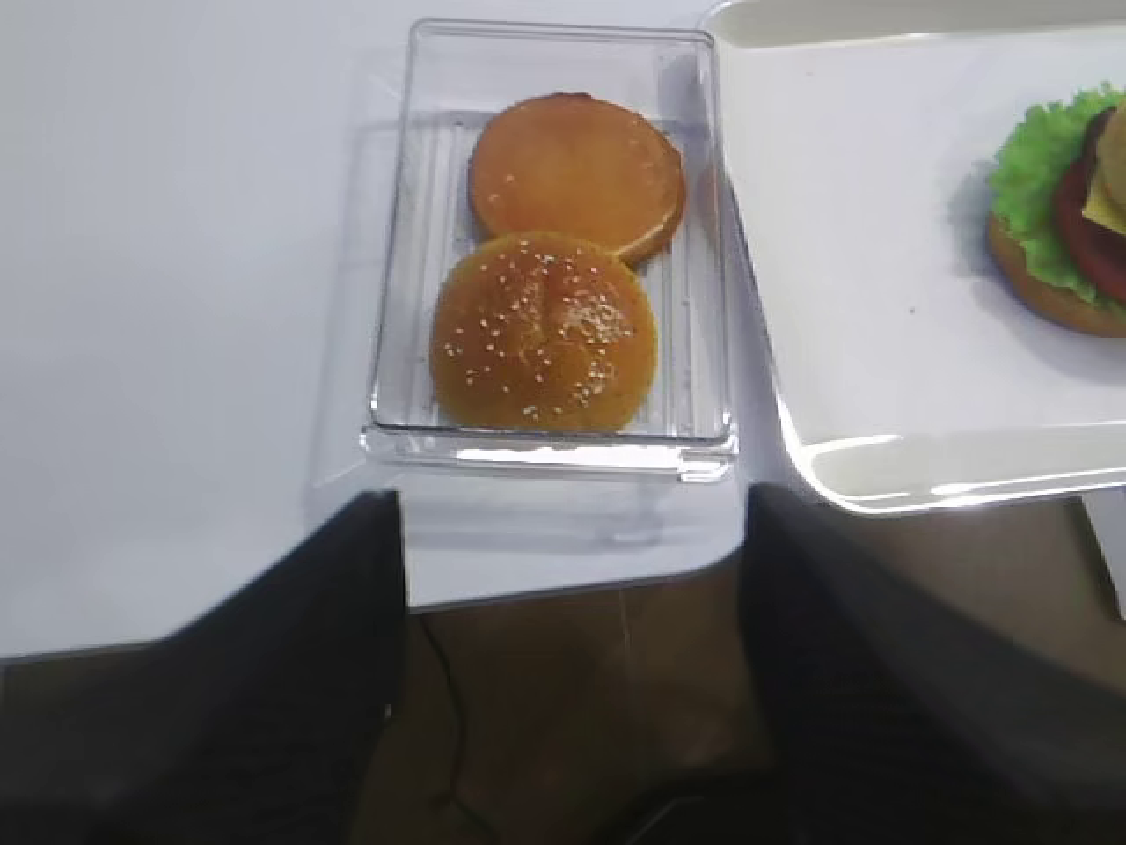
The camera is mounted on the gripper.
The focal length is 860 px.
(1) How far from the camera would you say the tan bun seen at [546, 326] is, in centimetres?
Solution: approx. 32.7 centimetres
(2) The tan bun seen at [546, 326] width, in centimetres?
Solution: approx. 8.7 centimetres
